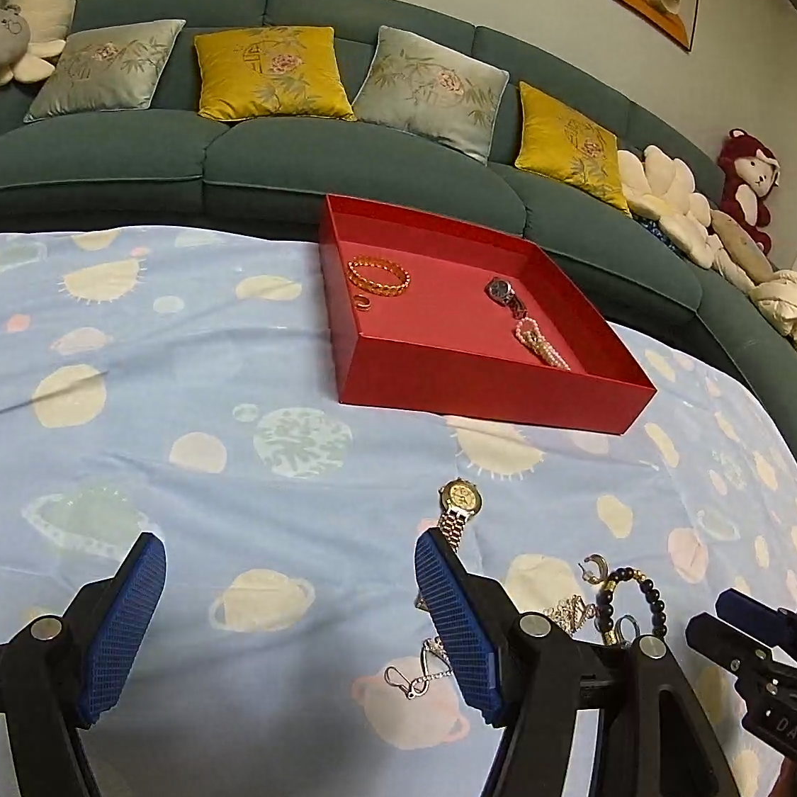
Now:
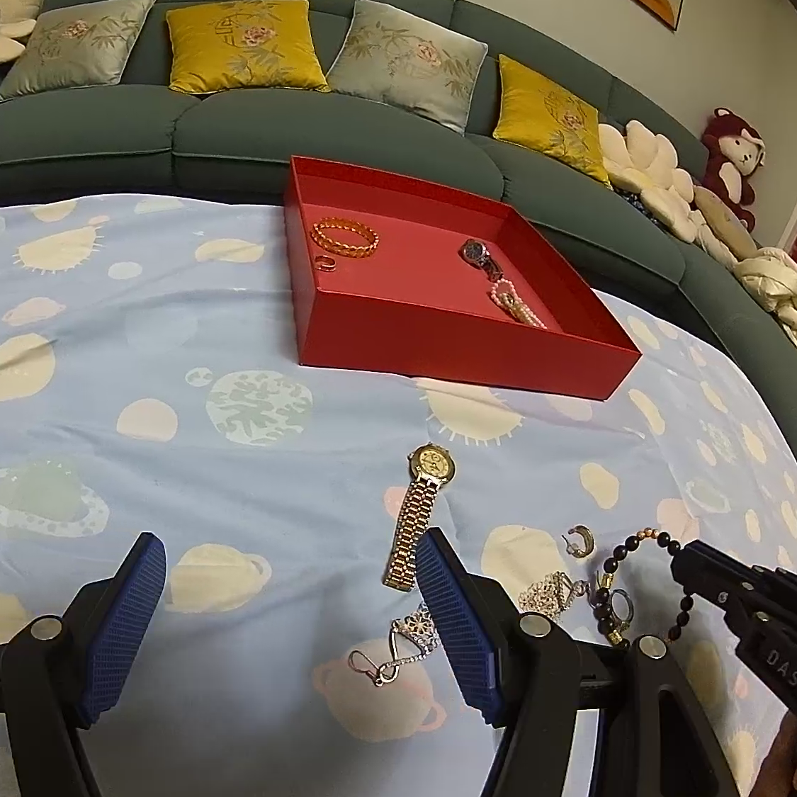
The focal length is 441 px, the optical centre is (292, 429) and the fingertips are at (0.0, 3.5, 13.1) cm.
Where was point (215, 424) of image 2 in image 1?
[261, 457]
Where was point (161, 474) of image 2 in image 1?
[212, 503]
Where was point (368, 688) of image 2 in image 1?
[401, 700]
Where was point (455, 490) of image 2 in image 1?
[481, 522]
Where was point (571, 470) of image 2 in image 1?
[588, 502]
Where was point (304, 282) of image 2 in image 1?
[344, 323]
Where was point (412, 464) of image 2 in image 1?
[443, 497]
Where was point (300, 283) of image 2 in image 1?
[338, 323]
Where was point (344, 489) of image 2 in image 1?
[380, 520]
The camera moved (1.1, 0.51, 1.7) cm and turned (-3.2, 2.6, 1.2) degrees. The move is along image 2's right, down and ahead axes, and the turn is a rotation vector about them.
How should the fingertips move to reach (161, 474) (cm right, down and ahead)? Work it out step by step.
Same point in image 1: (212, 503)
Lens distortion: too large to triangulate
Depth ≈ 18.4 cm
Right of the camera ≈ -5.7 cm
Down from the camera ≈ 2.0 cm
Offset = (right, down, depth) − fingertips = (-5.7, 2.0, 18.4) − (0.0, 3.5, 13.1) = (-5.7, -1.5, 5.3) cm
If I closed now, would that point be between the fingertips? no
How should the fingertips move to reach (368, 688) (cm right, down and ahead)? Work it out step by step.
Same point in image 1: (401, 700)
Lens distortion: too large to triangulate
Depth ≈ 14.0 cm
Right of the camera ≈ 2.8 cm
Down from the camera ≈ 9.5 cm
Offset = (right, down, depth) − fingertips = (2.8, 9.5, 14.0) − (0.0, 3.5, 13.1) = (2.8, 6.0, 0.9) cm
If I closed now, would that point be between the fingertips? no
